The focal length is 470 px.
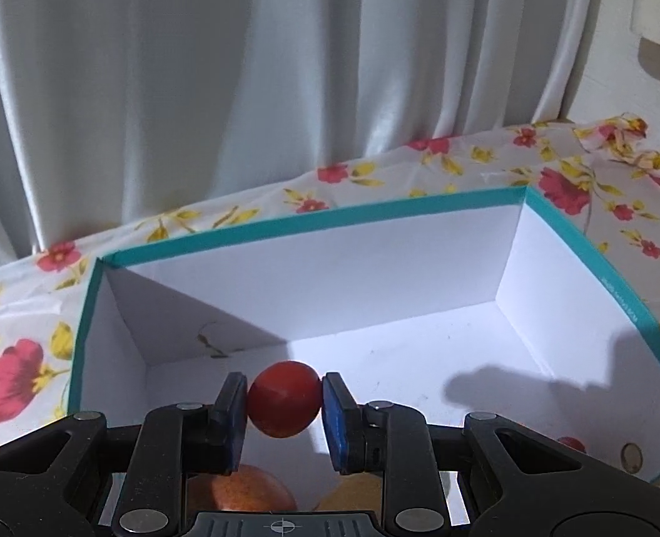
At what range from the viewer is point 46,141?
1.094ft

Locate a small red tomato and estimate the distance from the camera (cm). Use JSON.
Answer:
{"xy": [283, 406], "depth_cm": 13.2}

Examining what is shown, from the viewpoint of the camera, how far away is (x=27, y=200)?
36.6cm

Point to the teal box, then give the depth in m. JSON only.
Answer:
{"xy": [618, 297], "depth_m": 0.234}

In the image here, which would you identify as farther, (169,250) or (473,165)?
(473,165)

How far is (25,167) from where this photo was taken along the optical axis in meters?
0.333

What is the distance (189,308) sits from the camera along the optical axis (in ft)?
0.976

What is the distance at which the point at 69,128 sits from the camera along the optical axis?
342mm

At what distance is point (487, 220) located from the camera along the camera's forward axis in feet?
1.024

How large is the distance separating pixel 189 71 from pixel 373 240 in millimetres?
235

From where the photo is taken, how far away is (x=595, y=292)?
25.4cm

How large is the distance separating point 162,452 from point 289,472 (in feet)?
0.688

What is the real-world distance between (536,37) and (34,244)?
665 millimetres

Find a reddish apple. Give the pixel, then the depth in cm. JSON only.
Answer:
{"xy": [246, 491], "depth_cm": 20.2}

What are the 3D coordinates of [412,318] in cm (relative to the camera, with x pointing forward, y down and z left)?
(35.8, 3.8, -6.4)

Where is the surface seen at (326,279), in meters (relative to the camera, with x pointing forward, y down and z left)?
(0.312, 0.007, 0.002)

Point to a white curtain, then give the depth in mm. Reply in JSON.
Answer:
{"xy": [186, 46], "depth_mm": 364}

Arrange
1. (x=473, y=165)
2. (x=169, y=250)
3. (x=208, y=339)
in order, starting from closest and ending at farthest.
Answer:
1. (x=169, y=250)
2. (x=208, y=339)
3. (x=473, y=165)

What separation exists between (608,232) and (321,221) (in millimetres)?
352

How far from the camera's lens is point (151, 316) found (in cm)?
29.4

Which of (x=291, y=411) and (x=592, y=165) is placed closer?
(x=291, y=411)

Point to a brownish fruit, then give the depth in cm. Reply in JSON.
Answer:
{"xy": [349, 494], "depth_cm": 22.0}
